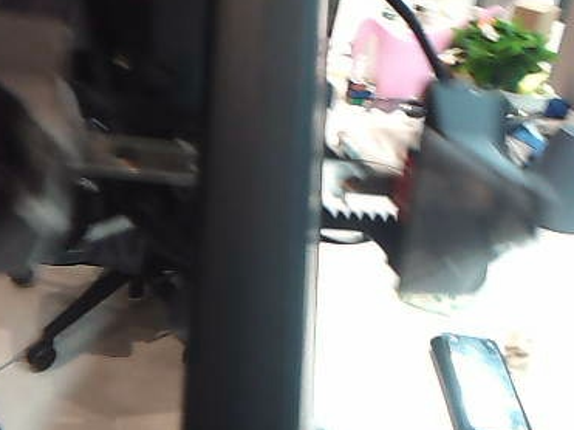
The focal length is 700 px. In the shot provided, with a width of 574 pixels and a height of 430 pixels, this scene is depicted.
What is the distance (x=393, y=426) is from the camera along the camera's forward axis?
0.744 meters

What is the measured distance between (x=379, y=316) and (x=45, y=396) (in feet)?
3.882

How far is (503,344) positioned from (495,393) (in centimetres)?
12.9

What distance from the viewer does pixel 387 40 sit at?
161.8 cm

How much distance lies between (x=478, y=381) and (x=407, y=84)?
3.260 feet

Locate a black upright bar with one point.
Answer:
(263,164)

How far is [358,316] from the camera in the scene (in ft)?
2.984

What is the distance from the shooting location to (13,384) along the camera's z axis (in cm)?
183.3

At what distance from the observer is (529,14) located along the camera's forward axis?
6.960ft

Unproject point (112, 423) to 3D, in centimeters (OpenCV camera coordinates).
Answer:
(-41.6, 49.6, 177.1)

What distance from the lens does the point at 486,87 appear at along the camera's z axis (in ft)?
5.092

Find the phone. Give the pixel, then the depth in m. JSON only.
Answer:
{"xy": [481, 395], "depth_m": 0.776}

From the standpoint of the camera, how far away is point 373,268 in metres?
1.026

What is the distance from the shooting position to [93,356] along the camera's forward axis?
196.4 cm

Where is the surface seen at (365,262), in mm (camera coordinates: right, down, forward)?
(116, 69, 1037)
